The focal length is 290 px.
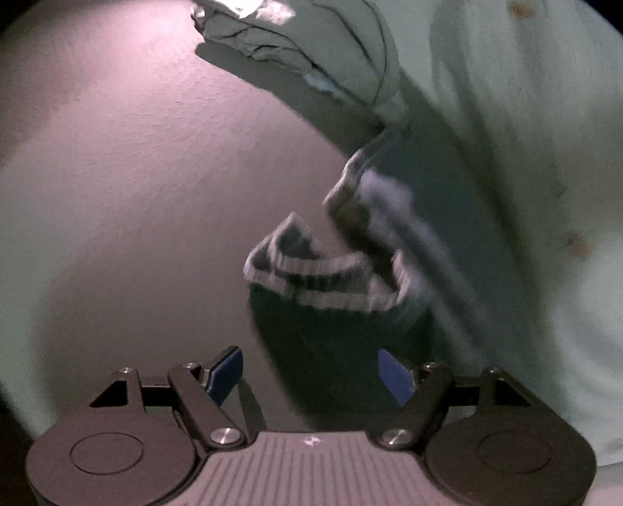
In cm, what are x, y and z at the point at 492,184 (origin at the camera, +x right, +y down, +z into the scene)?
(37.3, -18.7, 49.6)

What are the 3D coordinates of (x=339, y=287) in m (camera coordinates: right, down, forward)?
(0.018, 0.009, 0.197)

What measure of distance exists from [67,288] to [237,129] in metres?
0.157

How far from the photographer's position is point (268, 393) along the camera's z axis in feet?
0.497

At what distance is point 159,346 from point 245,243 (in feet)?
0.258

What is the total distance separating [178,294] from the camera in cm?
14.1

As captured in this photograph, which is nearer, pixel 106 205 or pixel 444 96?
pixel 106 205

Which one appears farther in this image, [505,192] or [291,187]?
[505,192]

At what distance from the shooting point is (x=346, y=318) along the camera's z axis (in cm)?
19.4

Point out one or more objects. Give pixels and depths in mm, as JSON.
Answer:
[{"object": "dark garment", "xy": [339, 335], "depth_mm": 188}, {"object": "pale garment", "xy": [506, 156], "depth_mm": 468}, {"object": "bunched pale cloth", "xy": [292, 39], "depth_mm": 221}]

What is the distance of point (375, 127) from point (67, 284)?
0.320m

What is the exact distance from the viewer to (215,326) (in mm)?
148

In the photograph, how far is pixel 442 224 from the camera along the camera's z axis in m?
0.303

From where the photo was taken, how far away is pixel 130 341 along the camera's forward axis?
4.79 inches

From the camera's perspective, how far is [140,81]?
6.03 inches

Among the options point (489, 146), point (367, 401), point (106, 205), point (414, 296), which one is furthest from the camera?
point (489, 146)

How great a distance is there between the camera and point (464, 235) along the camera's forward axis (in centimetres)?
33.0

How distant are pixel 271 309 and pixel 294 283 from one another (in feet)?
0.075
